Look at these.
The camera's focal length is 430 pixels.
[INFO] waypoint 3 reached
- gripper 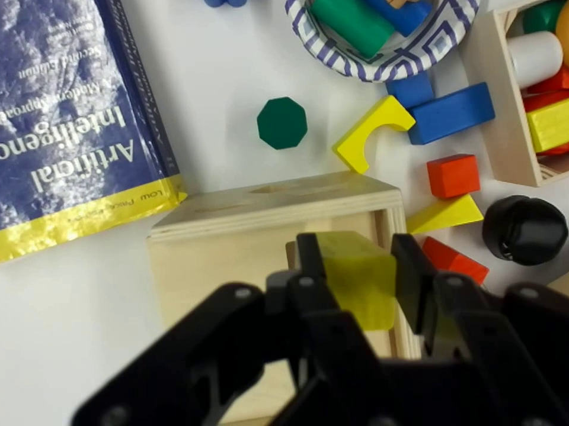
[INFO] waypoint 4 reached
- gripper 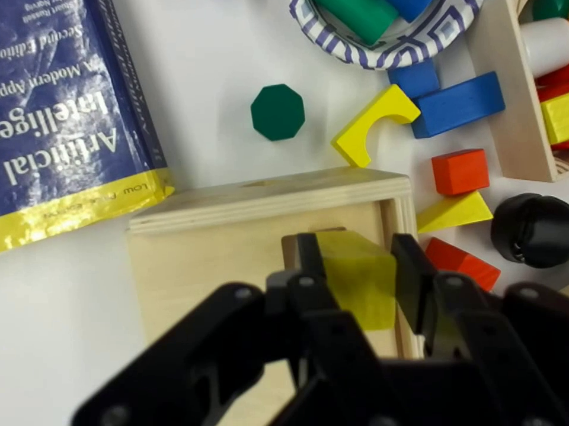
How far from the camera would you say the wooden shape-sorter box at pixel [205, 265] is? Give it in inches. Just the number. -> 8.9
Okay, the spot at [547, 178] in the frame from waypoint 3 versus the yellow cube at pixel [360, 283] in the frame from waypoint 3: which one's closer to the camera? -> yellow cube at pixel [360, 283] in the frame from waypoint 3
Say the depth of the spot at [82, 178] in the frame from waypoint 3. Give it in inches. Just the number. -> 12.9
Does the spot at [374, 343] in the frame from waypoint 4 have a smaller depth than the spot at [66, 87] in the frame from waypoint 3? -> yep
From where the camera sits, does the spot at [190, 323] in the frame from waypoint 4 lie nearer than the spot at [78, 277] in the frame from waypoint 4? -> yep
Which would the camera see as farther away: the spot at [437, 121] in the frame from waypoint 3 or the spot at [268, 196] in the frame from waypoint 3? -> spot at [437, 121] in the frame from waypoint 3
